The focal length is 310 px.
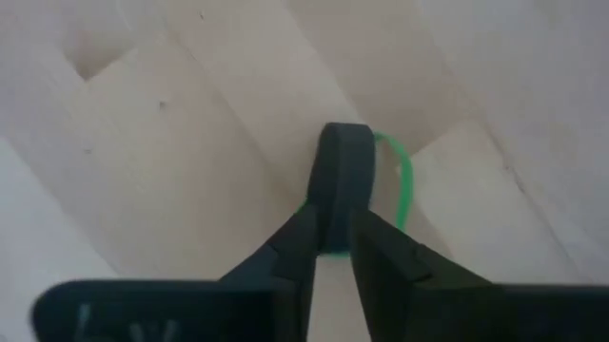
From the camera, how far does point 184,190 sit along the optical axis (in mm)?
145

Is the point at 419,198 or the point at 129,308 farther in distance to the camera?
the point at 419,198

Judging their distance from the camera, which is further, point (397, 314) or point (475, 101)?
point (475, 101)

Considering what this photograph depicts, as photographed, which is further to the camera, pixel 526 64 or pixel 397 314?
pixel 526 64

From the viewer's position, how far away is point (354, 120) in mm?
142

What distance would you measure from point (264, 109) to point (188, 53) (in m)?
0.041

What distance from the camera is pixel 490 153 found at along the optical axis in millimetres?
145

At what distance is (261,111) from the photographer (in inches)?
5.56

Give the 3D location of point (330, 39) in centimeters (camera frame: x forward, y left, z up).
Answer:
(13.8, -1.3, 5.9)

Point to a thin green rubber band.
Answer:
[407,185]

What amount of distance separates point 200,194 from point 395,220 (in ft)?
0.305

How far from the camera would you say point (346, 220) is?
118 mm

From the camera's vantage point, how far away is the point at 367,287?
8.6cm

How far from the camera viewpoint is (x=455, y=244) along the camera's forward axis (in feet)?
0.492

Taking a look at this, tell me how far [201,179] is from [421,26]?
4.79 inches

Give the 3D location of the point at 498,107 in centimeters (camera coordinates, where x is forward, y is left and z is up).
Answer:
(14.2, -9.0, 2.9)

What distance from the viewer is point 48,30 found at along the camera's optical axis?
136 millimetres

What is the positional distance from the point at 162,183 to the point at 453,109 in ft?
0.457
